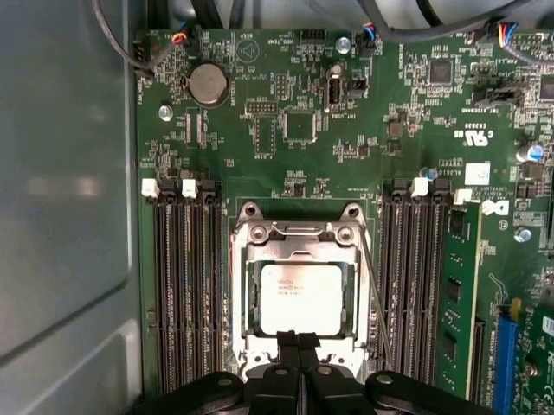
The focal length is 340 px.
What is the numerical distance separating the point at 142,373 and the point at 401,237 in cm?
16.8

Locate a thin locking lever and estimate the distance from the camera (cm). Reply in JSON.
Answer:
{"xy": [374, 295], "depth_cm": 18.9}

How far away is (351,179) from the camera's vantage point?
0.608 feet

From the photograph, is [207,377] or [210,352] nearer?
[207,377]

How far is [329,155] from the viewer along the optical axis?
0.18 meters

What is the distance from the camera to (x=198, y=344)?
19.5 cm

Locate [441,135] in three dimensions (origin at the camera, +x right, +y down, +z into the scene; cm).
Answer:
(8.8, -4.1, 18.2)

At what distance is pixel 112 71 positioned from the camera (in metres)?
0.17

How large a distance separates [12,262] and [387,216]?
6.36 inches

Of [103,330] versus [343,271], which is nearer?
[103,330]

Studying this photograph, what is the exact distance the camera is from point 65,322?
131 mm

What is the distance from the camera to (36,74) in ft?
0.38

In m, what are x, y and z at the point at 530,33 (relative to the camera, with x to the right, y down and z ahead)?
(0.132, -0.093, 0.176)

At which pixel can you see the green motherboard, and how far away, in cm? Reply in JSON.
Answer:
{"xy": [286, 130], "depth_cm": 18.4}

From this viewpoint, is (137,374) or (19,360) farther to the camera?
(137,374)

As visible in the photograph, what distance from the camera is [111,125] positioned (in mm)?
166

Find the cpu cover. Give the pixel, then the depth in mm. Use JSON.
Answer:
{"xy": [299, 245], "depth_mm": 182}

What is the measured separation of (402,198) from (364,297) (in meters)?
0.06

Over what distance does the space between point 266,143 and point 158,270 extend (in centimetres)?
9.2

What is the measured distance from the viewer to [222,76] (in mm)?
176

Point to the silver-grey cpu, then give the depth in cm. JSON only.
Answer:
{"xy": [300, 298], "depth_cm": 18.4}
